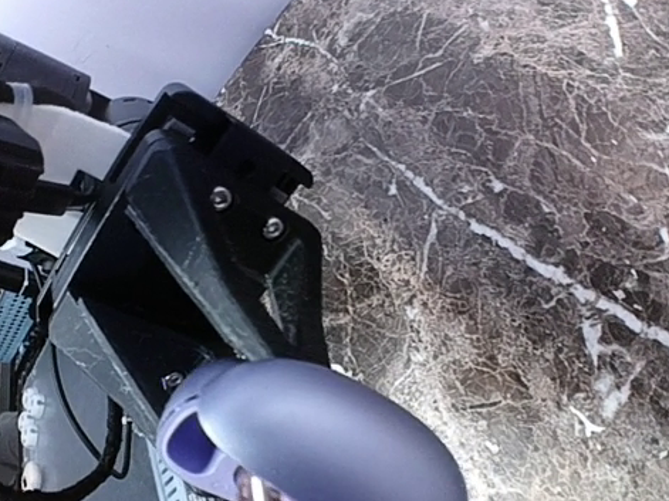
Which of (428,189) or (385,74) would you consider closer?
(428,189)

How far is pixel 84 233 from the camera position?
0.461 ft

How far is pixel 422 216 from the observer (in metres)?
0.278

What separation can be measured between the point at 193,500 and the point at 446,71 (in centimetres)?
34.9

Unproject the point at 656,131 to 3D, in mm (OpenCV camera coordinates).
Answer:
(156, -58, 196)

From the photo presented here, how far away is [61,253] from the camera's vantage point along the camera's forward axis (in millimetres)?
151

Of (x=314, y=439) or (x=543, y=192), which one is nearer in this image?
(x=314, y=439)

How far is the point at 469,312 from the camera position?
9.35 inches

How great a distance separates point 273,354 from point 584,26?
0.851 feet

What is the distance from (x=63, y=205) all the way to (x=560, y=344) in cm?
20.5

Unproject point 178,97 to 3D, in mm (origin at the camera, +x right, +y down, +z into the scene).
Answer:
(-47, -48, 139)

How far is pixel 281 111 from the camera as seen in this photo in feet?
1.372

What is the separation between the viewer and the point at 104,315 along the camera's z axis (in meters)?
0.130

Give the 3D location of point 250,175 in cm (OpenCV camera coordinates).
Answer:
(-2.7, -2.5, 15.9)

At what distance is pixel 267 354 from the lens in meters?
0.100

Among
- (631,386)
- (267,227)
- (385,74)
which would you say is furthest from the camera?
(385,74)

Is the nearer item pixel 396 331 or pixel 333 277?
pixel 396 331

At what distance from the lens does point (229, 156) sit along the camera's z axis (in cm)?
15.1

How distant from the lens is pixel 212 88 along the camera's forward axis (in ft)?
1.793

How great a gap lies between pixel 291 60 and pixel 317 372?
412 mm

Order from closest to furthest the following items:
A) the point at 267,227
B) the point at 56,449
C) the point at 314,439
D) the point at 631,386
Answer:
1. the point at 314,439
2. the point at 267,227
3. the point at 631,386
4. the point at 56,449

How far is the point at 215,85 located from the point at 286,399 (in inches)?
21.08

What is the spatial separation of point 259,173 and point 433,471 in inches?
4.48
